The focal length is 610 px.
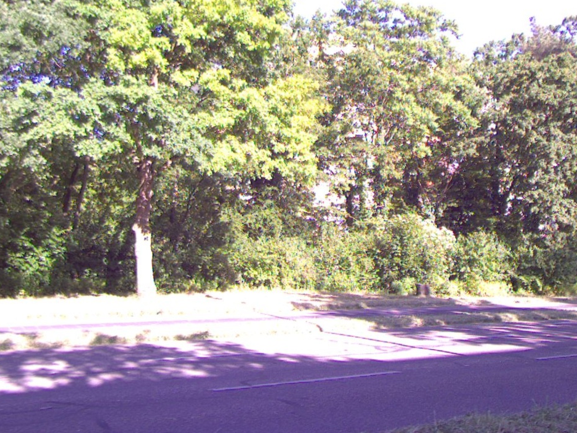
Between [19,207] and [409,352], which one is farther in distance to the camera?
[19,207]

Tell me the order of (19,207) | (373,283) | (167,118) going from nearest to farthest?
(167,118)
(19,207)
(373,283)

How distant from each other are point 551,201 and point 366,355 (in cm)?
2233

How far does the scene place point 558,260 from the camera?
95.2 feet

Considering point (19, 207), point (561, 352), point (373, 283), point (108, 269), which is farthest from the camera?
point (373, 283)

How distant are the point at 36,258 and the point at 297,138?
41.0 feet

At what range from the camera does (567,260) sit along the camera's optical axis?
2919cm

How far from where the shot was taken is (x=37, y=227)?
25.8 m

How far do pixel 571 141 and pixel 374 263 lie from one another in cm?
1079

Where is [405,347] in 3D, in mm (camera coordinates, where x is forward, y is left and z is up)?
(10925, -2141, -2296)

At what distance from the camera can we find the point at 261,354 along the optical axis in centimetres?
1010

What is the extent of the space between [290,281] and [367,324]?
13456mm

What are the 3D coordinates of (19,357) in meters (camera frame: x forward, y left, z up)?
(9.57, 4.28, -2.16)

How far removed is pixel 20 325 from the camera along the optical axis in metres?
13.4

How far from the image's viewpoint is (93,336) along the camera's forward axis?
1266 centimetres

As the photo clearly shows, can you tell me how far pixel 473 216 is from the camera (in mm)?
36568

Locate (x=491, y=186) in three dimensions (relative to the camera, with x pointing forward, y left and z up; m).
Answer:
(37.60, -12.59, 1.78)

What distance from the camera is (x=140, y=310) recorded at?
16.9 metres

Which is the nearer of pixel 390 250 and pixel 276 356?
pixel 276 356

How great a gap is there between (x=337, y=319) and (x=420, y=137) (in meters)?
23.9

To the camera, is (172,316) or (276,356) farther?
(172,316)

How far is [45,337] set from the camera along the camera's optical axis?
12310 mm

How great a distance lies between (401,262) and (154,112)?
50.5ft
